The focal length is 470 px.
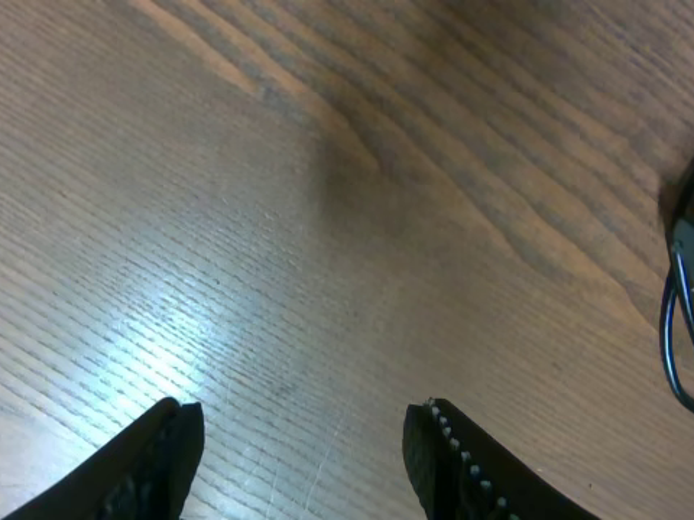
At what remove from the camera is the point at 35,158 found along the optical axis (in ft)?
0.63

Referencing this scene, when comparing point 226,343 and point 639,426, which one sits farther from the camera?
point 639,426

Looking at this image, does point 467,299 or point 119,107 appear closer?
point 119,107

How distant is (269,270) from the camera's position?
0.21 metres

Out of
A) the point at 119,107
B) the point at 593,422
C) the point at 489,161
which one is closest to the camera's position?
the point at 119,107

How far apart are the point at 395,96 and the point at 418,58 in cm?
1.8

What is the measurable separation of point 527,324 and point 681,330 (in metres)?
0.08

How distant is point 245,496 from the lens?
0.23 metres

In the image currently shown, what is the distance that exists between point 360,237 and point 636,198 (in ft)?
0.42

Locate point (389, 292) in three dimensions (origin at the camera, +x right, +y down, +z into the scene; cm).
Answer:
(1.9, 1.5, 21.9)

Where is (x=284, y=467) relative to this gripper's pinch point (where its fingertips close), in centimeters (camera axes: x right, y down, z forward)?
(-2.2, 6.7, 13.0)

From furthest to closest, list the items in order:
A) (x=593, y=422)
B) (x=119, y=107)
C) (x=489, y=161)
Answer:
1. (x=593, y=422)
2. (x=489, y=161)
3. (x=119, y=107)

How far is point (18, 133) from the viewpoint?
189mm

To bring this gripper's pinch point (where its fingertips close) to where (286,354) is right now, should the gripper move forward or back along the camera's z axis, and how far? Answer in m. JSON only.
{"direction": "forward", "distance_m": 0.122}

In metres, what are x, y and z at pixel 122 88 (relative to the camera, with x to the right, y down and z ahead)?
(-0.096, -0.073, 0.192)

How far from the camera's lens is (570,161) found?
0.22m

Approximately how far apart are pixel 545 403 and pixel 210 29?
23.1 cm

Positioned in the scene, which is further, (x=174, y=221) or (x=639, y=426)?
(x=639, y=426)

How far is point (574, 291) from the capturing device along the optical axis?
0.23 m

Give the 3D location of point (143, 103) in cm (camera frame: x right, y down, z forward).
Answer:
(-8.7, -6.7, 19.3)

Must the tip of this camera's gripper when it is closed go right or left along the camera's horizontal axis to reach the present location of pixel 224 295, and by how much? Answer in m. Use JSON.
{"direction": "left", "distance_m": 0.046}

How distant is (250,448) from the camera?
0.22 metres

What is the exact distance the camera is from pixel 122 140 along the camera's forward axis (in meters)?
0.19

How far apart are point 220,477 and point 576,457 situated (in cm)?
17.7

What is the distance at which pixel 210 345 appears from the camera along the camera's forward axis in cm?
21.2

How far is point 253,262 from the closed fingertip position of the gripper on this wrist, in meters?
0.12
